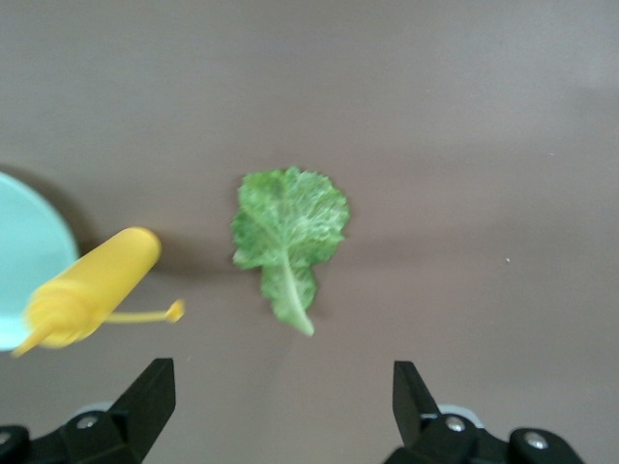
the mint green plate at pixel <37, 242> horizontal side vs hand: left
the yellow squeeze bottle at pixel <68, 308> fingertip range: 17.7 cm
the mint green plate at pixel <37, 242> forward separation from the jaw tips along the gripper's pointing direction: 22.4 cm
vertical end effector jog to the mint green plate at pixel <37, 242> in wrist frame: up: 2.6 cm
